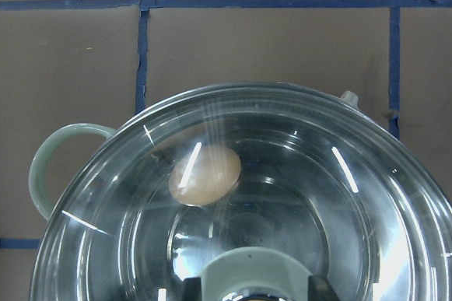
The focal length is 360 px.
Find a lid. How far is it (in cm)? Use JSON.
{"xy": [278, 166], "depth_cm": 27.3}
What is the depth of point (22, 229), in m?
0.35
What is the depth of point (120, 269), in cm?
25.9
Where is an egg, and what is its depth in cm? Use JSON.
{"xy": [205, 174], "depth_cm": 26.9}
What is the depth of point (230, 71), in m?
0.34
